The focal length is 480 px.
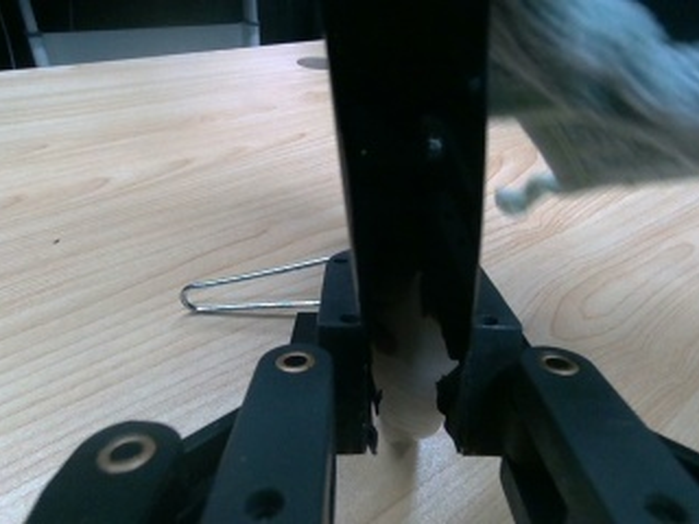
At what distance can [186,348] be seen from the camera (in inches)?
6.76

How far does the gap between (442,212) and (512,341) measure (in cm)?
2.6

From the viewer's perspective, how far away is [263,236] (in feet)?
0.759

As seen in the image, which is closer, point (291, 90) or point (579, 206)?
point (579, 206)

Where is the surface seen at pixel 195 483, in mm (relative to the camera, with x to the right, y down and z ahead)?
(-21, 30, 63)

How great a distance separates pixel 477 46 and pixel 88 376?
0.523 ft

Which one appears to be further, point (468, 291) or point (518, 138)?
point (518, 138)

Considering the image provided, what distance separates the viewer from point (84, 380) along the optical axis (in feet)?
0.515

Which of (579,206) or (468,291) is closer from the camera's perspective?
(468,291)

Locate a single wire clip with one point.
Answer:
(254,289)

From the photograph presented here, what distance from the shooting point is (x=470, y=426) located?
0.264ft

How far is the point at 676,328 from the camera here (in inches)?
7.84

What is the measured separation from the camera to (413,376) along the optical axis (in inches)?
3.34

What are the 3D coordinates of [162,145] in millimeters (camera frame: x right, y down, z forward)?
(-121, -76, 307)

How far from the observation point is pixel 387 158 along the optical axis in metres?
0.062

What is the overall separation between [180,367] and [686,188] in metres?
0.331

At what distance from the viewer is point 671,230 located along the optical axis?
0.265 metres

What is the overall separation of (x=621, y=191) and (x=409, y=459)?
0.245 m
